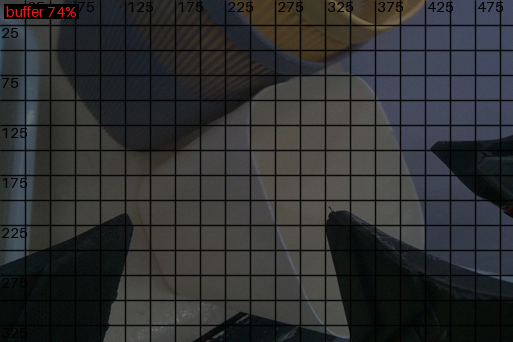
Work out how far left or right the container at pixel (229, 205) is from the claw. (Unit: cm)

1.0 cm left.

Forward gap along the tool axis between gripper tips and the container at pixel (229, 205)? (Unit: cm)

Around 6.3 cm.

